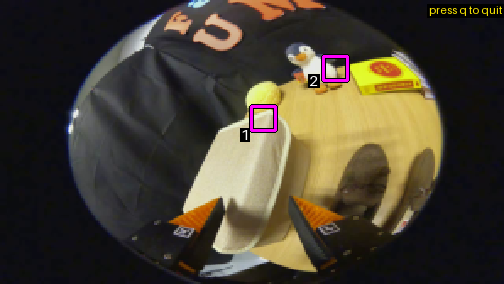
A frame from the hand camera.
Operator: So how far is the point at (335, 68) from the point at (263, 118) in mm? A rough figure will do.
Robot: 385
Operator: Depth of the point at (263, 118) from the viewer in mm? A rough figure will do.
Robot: 203
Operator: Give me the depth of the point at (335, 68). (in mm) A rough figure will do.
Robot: 304
